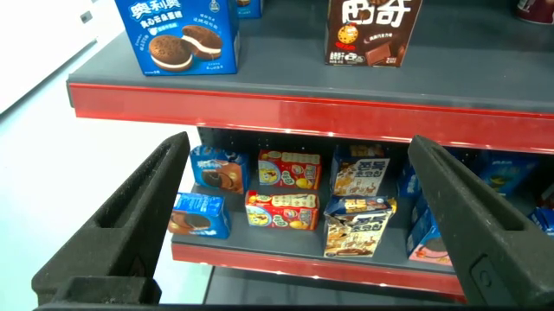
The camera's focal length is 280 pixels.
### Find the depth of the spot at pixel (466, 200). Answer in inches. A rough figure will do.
roughly 4 inches

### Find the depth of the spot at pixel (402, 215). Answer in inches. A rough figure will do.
roughly 26 inches

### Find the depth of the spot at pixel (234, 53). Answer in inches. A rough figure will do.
roughly 12 inches

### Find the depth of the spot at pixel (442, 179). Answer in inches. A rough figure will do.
roughly 4 inches

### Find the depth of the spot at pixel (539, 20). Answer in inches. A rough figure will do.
roughly 16 inches

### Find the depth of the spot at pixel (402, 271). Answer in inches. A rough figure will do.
roughly 23 inches

